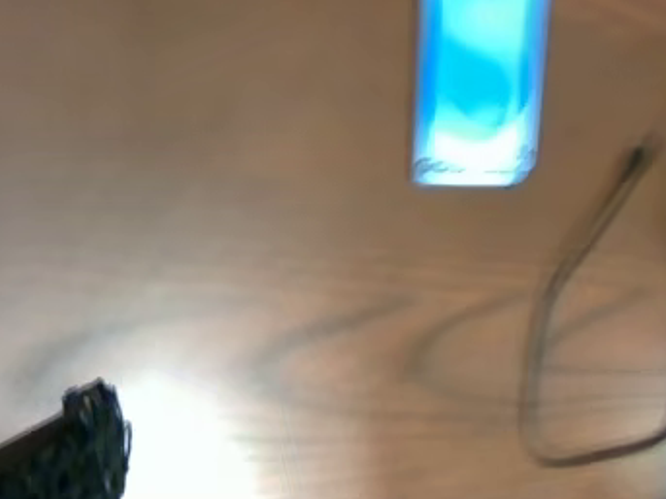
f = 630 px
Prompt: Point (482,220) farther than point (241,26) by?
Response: 6.6 centimeters

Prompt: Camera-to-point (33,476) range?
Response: 8.3 centimeters

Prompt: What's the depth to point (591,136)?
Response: 41.2 centimeters

